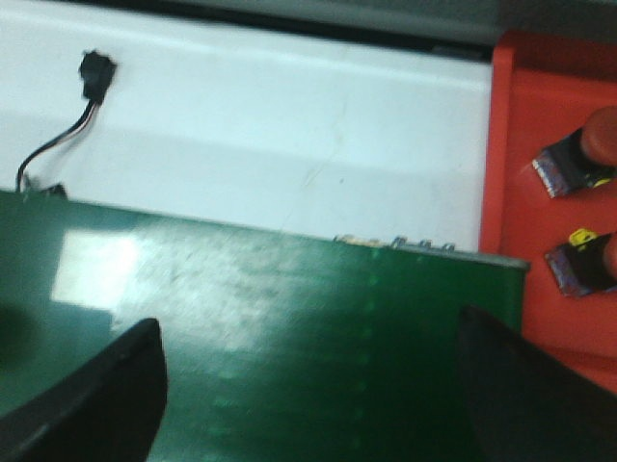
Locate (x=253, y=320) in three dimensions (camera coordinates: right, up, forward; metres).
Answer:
(-0.029, -0.056, 0.264)

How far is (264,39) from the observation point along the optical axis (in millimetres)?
381

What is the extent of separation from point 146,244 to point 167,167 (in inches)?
3.89

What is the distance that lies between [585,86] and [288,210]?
24.7 centimetres

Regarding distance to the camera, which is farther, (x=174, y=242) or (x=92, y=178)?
(x=92, y=178)

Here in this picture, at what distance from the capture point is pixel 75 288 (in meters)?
0.268

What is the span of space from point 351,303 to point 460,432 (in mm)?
87

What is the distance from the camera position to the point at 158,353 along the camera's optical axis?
0.107m

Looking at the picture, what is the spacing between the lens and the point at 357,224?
1.135 feet

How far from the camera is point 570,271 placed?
0.315m

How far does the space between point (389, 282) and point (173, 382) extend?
130 mm

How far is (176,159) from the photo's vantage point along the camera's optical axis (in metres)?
0.357

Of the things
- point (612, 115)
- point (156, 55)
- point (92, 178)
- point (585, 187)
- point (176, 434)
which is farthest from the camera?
point (156, 55)

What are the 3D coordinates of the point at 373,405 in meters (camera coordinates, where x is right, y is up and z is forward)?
(0.036, -0.099, 0.255)

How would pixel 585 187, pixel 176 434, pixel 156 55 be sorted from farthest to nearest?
pixel 156 55 → pixel 585 187 → pixel 176 434

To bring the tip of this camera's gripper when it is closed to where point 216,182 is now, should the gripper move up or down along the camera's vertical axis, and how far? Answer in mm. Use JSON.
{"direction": "up", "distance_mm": 60}

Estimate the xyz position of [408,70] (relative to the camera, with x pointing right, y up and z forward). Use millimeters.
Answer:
(81, 117, 374)

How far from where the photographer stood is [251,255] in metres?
0.271

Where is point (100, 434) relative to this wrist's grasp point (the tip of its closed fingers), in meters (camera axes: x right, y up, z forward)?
(-0.038, -0.004, -0.035)

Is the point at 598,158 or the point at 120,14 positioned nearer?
the point at 598,158

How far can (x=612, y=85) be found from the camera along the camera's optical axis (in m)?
0.366

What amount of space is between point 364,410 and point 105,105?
288 mm

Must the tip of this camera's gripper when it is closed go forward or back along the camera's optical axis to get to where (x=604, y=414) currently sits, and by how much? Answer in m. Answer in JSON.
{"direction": "back", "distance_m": 0.047}

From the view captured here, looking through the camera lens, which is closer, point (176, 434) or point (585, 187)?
point (176, 434)

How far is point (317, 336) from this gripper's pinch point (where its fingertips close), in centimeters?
14.9

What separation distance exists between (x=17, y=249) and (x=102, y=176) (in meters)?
0.095

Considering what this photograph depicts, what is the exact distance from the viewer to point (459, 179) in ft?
1.162
